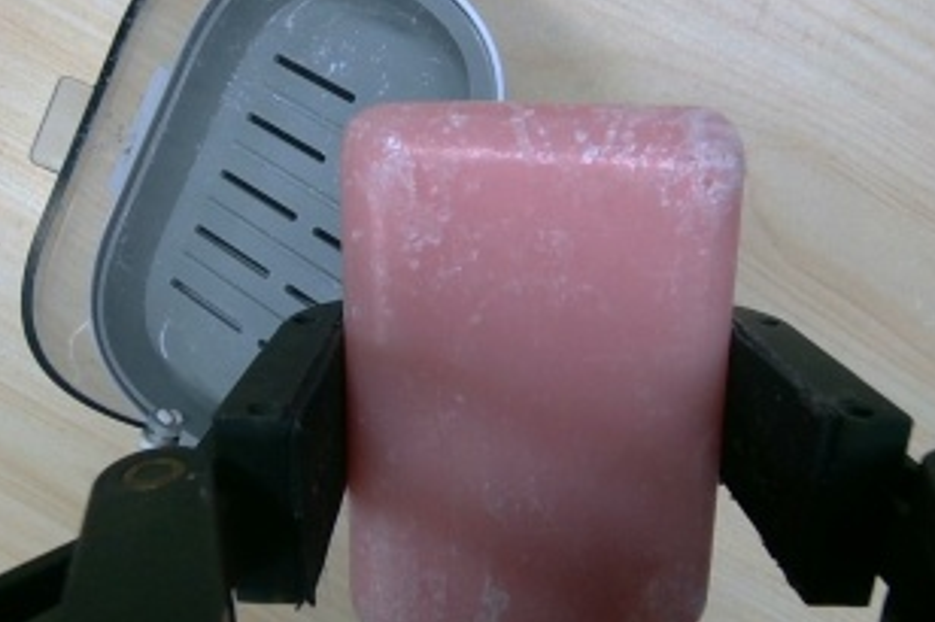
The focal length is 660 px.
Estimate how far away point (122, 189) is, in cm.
16.2
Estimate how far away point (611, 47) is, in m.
0.188
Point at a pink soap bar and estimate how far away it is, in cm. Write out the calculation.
Position in the image: (541, 216)
Opposite edges: (350, 373), (724, 373)
Apparent span = 724 - 350 = 374 px
Actual span ≈ 4.8 cm
Depth = focal length · actual span / apparent span = 660 · 4.8 / 374 = 8.5 cm
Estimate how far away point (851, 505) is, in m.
0.071
